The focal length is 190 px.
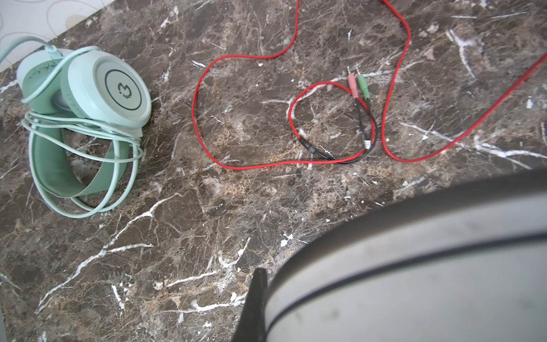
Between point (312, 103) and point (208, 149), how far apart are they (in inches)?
6.68

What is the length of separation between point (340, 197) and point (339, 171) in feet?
0.106

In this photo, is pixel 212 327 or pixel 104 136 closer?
pixel 104 136

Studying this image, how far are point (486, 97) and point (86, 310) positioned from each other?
0.646 meters

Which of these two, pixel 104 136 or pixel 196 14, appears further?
pixel 196 14

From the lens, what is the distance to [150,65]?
12.87 inches

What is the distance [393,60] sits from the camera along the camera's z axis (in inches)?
10.55

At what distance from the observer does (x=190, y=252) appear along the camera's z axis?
0.287m

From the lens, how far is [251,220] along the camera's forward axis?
10.91 inches

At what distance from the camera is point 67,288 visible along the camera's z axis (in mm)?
313

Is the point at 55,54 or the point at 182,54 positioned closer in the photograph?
the point at 55,54

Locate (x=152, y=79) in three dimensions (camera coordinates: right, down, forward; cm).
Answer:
(-20.1, -14.5, 32.4)

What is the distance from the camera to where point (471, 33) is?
0.256 metres

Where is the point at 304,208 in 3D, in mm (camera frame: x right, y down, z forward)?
(47, 49, 268)

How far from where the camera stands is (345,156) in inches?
10.48

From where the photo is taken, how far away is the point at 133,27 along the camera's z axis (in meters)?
0.340

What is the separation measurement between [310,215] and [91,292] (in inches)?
14.46

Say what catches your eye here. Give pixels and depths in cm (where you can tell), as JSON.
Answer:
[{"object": "plugs", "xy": [353, 87], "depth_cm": 26.4}, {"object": "red cable", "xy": [238, 168]}]
